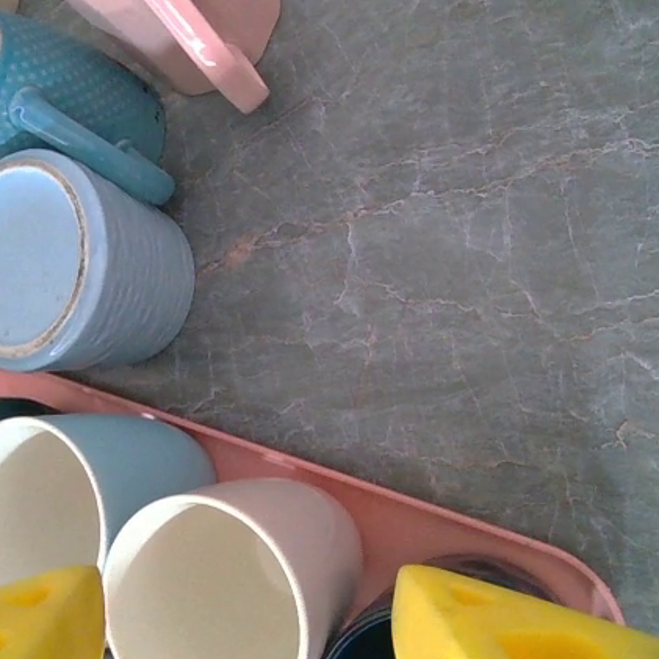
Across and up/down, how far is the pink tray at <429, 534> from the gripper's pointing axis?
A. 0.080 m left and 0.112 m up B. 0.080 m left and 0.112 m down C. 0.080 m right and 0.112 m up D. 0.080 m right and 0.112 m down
D
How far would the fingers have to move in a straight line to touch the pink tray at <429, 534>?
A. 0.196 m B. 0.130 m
A
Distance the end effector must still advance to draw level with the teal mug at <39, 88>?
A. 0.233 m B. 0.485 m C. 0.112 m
A
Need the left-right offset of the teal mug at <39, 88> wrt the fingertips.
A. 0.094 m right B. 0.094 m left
B
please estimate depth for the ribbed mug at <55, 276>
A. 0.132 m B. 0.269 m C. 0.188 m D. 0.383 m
B
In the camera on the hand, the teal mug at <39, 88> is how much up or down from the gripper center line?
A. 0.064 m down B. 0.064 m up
B
